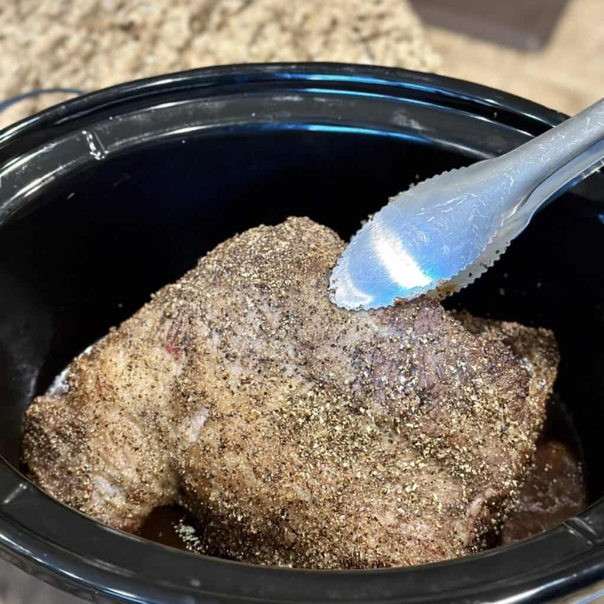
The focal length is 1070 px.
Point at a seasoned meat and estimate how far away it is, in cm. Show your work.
Position in the image: (298, 413)
Edge pixels: (30, 406), (541, 424)
Apparent size = √((541 − 30)² + (424 − 406)²) = 511 px
Actual size ≈ 23.0 cm
Depth = focal length × actual size ÷ apparent size = 1070 × 23.0 ÷ 511 = 48.2 cm
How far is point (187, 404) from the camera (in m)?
0.49
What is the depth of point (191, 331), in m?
0.50
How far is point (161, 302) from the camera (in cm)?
52.7
